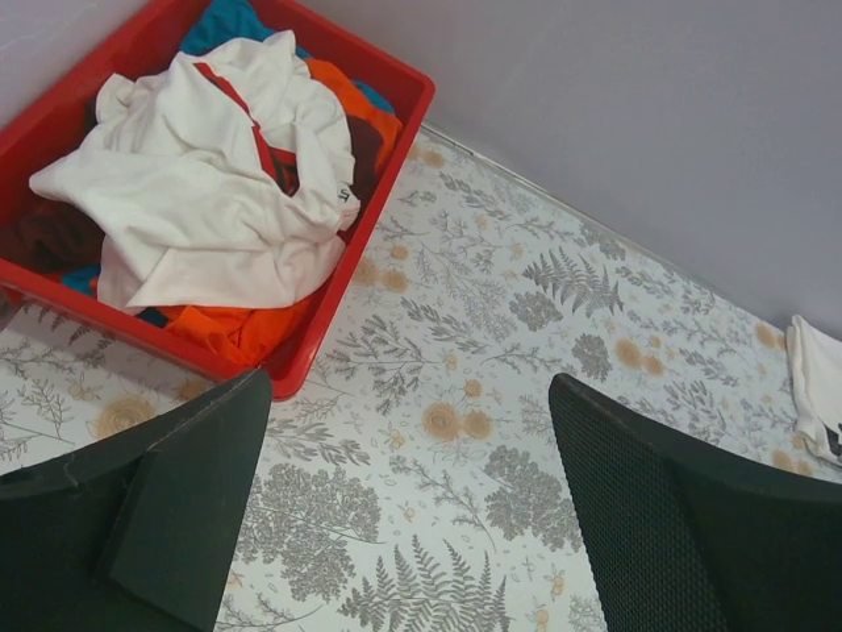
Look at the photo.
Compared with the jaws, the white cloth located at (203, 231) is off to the left.
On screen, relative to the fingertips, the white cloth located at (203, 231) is higher.
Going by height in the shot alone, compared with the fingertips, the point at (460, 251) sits higher.
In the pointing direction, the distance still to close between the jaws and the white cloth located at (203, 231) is 23.8 centimeters.
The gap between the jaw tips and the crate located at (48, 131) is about 43.6 centimeters.
